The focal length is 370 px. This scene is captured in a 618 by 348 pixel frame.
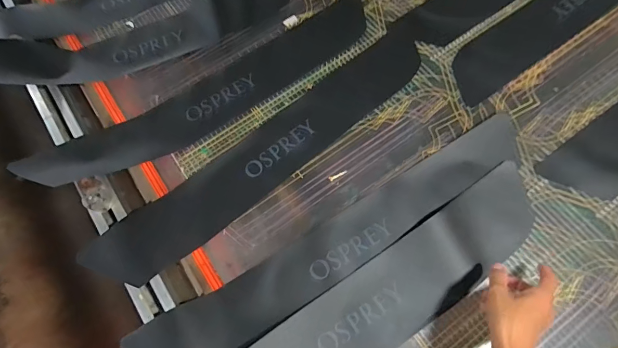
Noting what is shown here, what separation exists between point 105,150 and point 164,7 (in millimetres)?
360

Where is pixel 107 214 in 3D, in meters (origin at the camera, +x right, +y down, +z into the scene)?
(-0.334, 0.067, 0.602)

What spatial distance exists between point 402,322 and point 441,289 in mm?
77

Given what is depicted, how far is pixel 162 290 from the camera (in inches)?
21.97

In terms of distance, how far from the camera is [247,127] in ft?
2.234

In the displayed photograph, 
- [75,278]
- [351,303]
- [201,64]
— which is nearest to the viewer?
[351,303]

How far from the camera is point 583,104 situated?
670 mm

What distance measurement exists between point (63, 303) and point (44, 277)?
118mm

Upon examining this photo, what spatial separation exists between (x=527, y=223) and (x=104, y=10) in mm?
955

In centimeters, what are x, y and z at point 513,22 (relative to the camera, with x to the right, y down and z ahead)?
(41.3, -30.8, 74.5)

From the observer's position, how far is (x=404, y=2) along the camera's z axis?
0.783 metres

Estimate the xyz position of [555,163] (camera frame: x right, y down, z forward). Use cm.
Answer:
(42.1, -1.8, 63.3)

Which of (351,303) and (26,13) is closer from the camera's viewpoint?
(351,303)

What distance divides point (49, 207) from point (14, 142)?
337mm

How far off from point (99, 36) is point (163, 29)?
0.146 meters

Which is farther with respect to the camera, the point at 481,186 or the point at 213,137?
the point at 213,137

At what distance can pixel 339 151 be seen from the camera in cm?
65.5

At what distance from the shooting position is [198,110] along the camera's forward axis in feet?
2.300

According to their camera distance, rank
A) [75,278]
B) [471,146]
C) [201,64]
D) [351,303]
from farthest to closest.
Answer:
[75,278], [201,64], [471,146], [351,303]

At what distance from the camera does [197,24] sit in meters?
0.778

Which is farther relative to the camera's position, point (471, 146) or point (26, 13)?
point (26, 13)

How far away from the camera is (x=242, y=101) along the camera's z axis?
715 millimetres

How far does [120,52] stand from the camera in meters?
0.763
